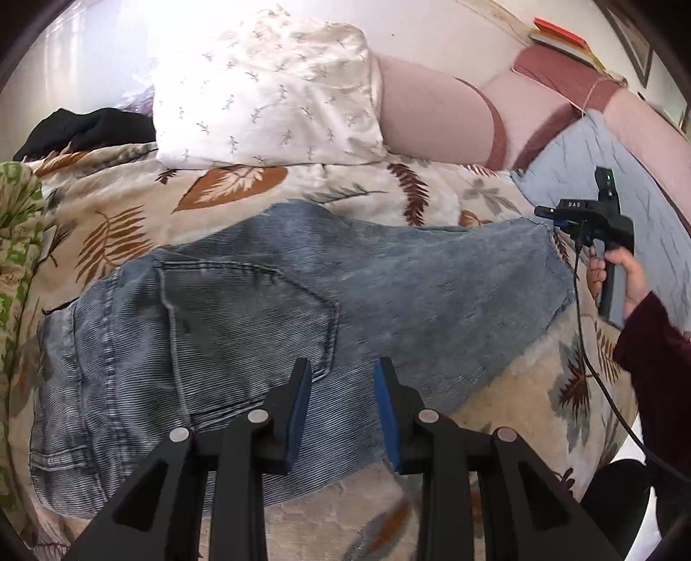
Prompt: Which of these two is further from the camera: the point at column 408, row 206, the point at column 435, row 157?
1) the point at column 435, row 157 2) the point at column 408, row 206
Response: 1

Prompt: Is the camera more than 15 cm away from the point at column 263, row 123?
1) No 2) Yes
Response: 2

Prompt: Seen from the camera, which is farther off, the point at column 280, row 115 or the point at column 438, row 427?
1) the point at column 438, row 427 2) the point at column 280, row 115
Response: 2

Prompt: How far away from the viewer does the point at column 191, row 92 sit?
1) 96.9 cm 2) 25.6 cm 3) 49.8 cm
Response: 2

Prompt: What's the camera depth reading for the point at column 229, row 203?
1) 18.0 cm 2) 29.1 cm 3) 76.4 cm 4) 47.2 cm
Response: 2

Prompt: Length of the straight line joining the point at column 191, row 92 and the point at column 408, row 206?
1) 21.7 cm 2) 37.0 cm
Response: 2

